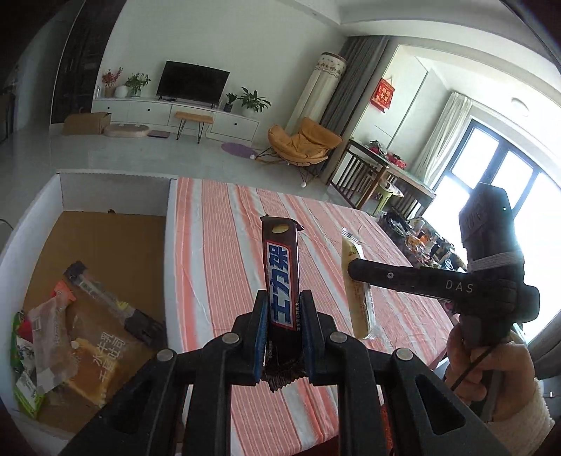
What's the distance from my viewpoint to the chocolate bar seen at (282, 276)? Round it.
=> roughly 0.12 m
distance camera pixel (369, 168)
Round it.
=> roughly 2.19 m
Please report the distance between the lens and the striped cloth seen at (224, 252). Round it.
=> roughly 0.44 m
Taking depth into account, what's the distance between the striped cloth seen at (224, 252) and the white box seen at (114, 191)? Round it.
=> roughly 0.29 m
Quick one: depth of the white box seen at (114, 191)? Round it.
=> roughly 0.35 m
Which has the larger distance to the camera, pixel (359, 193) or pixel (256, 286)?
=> pixel (359, 193)
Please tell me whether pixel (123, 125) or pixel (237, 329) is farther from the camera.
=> pixel (123, 125)
